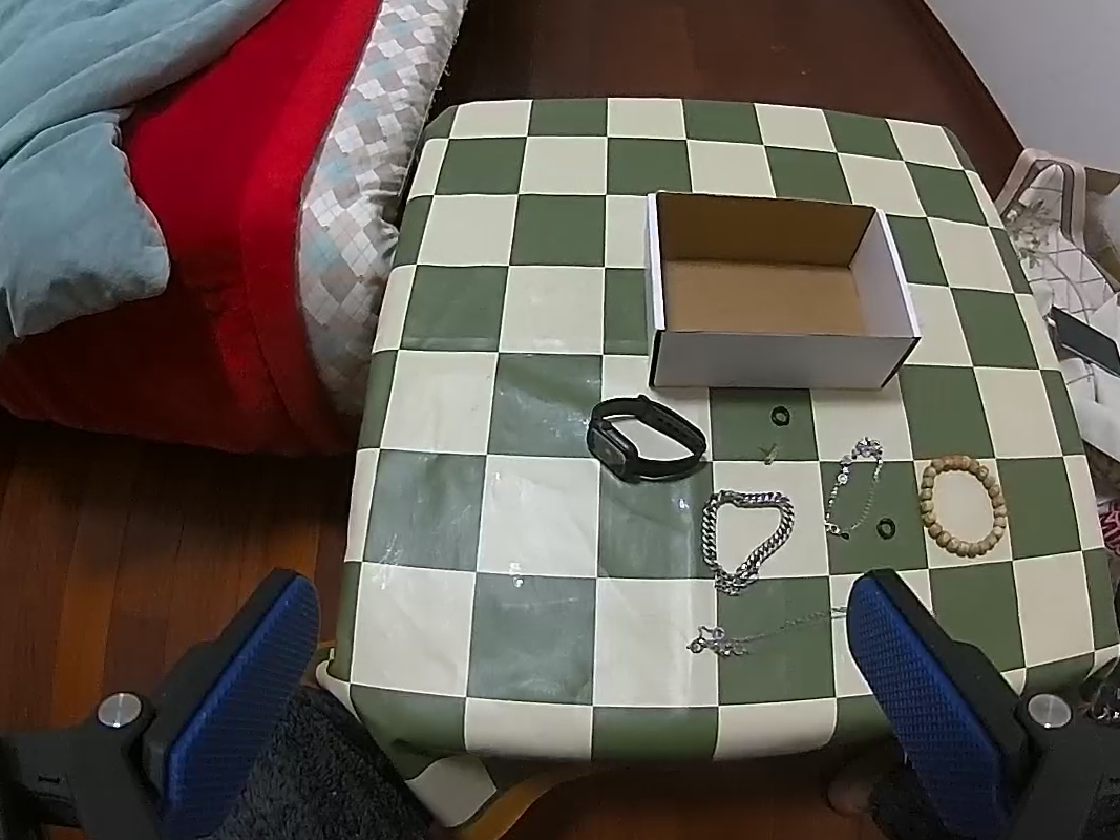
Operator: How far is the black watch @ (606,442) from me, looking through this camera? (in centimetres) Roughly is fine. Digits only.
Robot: 41
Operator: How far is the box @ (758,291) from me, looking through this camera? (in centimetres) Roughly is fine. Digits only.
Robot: 48
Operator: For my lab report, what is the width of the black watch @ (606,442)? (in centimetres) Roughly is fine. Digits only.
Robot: 5
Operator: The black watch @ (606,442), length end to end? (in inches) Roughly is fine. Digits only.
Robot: 3
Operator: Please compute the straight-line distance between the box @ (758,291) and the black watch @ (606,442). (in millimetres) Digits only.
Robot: 179
